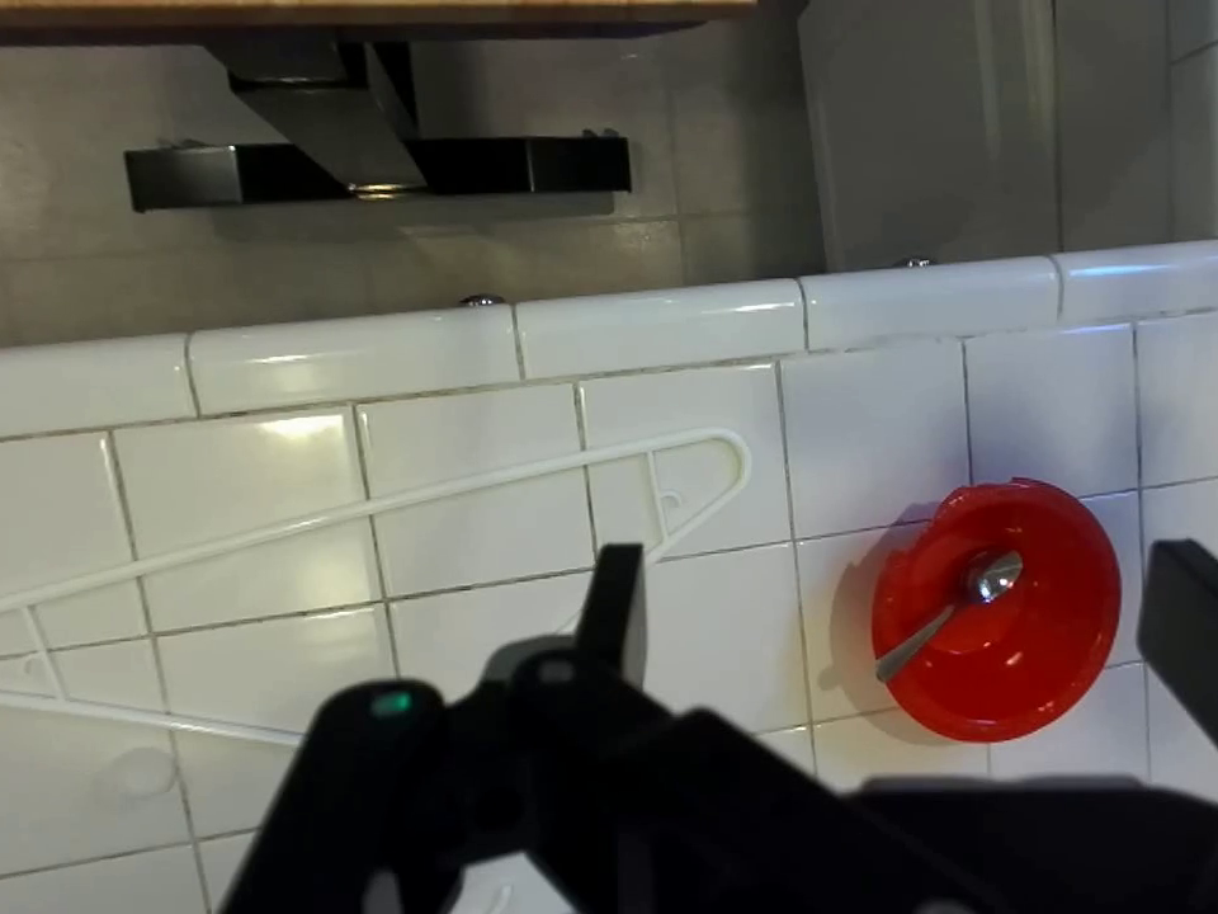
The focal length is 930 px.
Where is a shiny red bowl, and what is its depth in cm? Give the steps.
Pixel: (1030, 673)
Opposite edges: (905, 711), (1093, 515)
Apparent size = √((1093 - 905)² + (711 - 515)²) = 272 px
Physical size ≈ 15.2 cm
Distance from the camera = focal length · physical size / apparent size = 930 · 15.2 / 272 = 52.0 cm
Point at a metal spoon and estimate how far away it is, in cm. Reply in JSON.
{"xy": [994, 582], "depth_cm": 54.1}
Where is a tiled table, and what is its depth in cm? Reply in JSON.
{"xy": [884, 430], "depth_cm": 52.3}
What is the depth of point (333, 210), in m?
1.213
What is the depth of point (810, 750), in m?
0.542
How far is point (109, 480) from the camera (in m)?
0.448
